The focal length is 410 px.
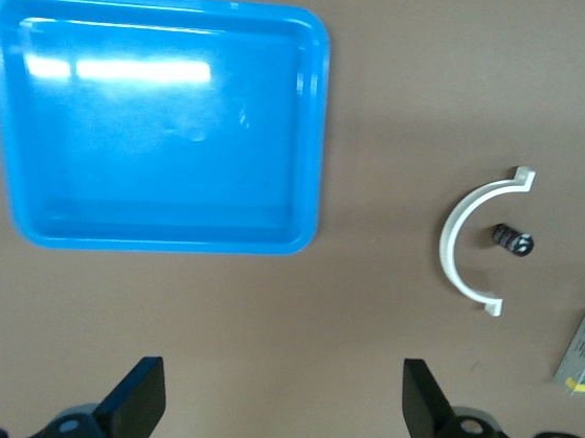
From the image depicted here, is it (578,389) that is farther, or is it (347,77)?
(578,389)

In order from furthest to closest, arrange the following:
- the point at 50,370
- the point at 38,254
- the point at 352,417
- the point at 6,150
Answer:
the point at 352,417 > the point at 50,370 > the point at 38,254 > the point at 6,150

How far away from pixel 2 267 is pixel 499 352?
67.0cm

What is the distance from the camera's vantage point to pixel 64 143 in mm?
458

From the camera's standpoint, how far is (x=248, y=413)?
58.0cm

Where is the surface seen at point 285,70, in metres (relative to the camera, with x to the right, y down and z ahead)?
(-0.008, -0.163, 0.448)

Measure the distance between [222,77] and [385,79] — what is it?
18.1cm

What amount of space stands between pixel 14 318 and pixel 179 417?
0.829 ft

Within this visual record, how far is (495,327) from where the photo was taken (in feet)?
1.842

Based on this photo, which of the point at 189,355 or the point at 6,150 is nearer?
the point at 6,150

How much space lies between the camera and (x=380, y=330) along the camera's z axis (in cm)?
55.1

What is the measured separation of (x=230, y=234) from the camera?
1.591 ft

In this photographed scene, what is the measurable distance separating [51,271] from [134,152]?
184 millimetres

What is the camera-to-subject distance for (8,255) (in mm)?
492

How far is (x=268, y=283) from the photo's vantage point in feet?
1.709

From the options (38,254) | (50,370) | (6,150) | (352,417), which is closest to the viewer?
(6,150)

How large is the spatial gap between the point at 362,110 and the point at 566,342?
0.462 meters

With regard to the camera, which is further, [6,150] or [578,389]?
[578,389]

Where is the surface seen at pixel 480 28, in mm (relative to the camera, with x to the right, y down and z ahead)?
(210, -212, 445)

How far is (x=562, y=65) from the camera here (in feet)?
1.509

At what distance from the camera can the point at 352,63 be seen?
17.68 inches

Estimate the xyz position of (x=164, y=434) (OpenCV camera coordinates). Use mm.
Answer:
(-184, 311, 582)

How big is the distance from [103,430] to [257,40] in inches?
16.15
